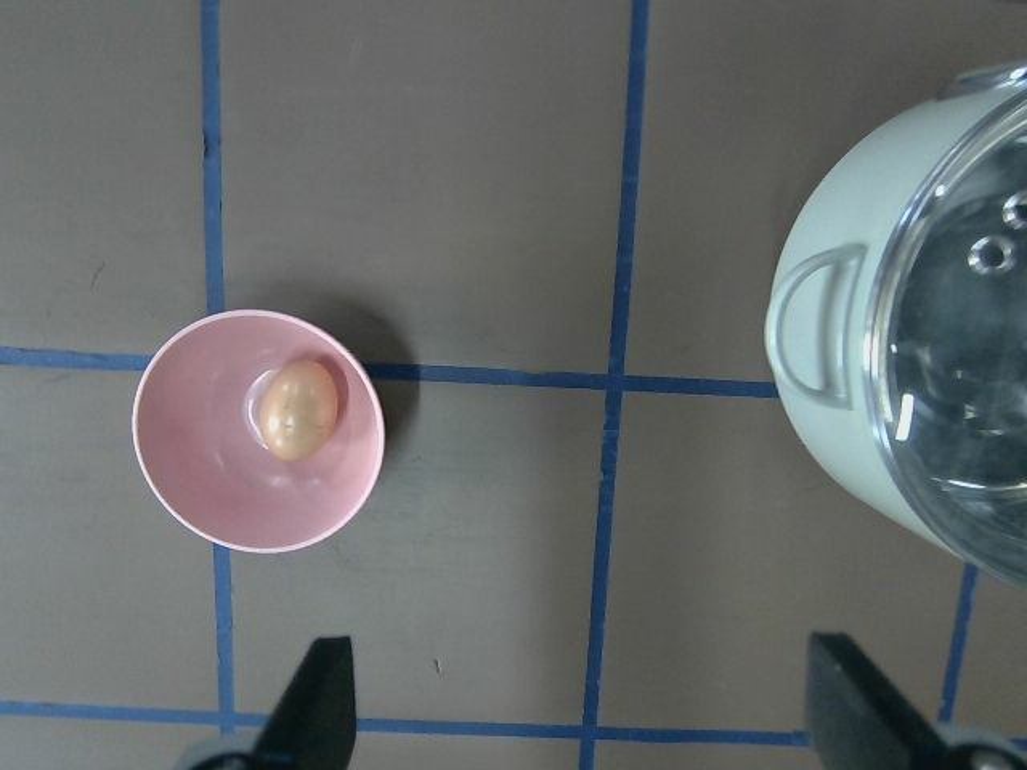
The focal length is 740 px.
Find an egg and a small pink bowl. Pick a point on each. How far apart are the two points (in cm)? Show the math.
Egg: pixel (300, 397), depth ≈ 42.1 cm
Small pink bowl: pixel (244, 498), depth ≈ 43.5 cm
Offset across the image ≈ 7.0 cm
Depth offset = 43.5 - 42.1 = 1.4 cm
Distance = √(offset across the image² + depth offset²) = √(7.0² + 1.4²) = 7.1 cm
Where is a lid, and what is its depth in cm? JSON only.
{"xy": [947, 340], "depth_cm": 40.8}
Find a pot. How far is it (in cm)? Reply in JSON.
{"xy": [896, 316], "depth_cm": 31.6}
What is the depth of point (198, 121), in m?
0.423
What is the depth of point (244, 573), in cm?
47.3
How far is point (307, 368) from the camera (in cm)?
42.9
